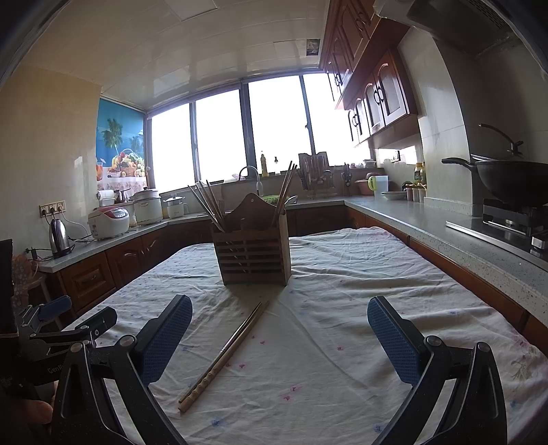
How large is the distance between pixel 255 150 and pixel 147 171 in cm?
140.6

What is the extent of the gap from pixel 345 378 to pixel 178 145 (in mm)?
2669

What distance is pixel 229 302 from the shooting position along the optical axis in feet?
1.187

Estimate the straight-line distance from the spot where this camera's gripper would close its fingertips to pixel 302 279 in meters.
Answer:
0.300

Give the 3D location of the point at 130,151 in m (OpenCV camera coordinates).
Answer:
(-1.700, -0.953, 1.847)

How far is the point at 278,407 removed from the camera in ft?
0.483

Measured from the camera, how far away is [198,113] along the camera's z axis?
208.3 cm

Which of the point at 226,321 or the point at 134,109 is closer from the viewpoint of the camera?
the point at 226,321

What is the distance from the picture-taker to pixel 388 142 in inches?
60.83

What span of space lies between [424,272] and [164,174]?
2.705 meters

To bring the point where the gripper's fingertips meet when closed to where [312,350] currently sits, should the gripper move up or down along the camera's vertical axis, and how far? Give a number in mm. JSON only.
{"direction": "down", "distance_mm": 102}

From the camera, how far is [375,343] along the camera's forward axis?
0.209 m

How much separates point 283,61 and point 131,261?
7.478 feet

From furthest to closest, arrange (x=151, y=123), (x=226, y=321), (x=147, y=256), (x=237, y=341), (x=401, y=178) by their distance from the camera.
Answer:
1. (x=151, y=123)
2. (x=401, y=178)
3. (x=147, y=256)
4. (x=226, y=321)
5. (x=237, y=341)

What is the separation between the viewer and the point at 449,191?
643 mm

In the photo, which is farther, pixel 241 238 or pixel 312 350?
pixel 241 238

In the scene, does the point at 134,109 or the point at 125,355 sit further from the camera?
the point at 134,109

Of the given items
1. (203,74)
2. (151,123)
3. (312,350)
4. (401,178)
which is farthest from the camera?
(151,123)

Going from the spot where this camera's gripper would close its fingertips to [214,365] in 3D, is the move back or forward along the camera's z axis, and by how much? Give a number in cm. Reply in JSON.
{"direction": "forward", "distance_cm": 7.7}

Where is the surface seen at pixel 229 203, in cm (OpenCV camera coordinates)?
(-48.7, -31.1, 204.8)

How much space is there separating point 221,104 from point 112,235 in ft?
6.011

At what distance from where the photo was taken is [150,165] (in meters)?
2.217

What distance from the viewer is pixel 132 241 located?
3.838 feet

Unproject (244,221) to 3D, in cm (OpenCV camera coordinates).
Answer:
(-6.5, -2.5, 40.6)

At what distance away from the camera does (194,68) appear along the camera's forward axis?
4.868 feet

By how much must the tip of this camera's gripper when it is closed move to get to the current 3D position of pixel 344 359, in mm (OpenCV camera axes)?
(72, 103, 68)

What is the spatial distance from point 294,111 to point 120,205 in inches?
79.34
